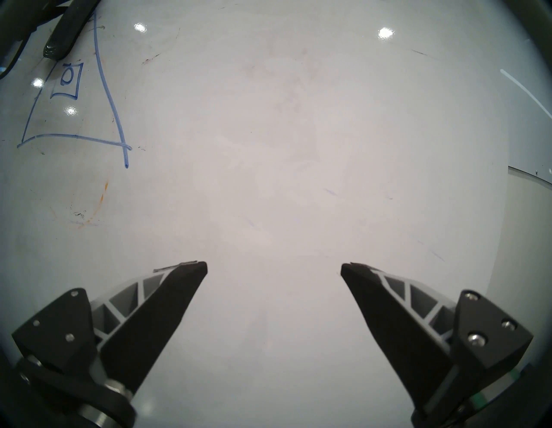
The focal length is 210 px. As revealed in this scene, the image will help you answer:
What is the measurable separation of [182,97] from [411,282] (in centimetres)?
23.8

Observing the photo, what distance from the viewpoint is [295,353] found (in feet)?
0.732

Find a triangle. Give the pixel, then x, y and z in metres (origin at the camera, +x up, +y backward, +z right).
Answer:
[108, 100], at (0.122, -0.202, -0.184)

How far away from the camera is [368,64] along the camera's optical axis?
19.1 centimetres

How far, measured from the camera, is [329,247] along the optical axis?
21.1 cm

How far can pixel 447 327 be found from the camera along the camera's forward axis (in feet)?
0.188

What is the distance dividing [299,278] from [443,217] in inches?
6.61

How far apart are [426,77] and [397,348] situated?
0.836ft

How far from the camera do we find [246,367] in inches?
8.92

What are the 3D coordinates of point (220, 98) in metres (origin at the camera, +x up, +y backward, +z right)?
(0.109, -0.199, -0.051)

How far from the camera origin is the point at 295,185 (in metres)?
0.206

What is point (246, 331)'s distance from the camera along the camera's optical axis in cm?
22.2

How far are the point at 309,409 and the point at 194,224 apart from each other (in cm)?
27.7

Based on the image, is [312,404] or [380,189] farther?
[312,404]

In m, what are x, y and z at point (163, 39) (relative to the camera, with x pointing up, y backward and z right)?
(0.185, -0.193, -0.118)

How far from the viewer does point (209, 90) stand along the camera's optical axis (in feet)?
0.652

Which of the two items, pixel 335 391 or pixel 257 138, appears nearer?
pixel 257 138
